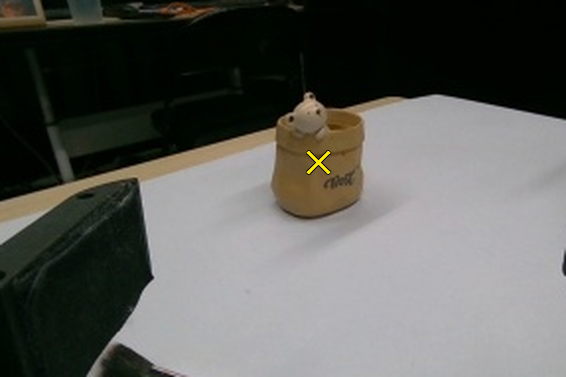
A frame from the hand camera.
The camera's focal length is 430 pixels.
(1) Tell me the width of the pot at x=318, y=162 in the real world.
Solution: 75 millimeters, roughly.
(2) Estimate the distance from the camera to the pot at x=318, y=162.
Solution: Maybe 353 millimeters.
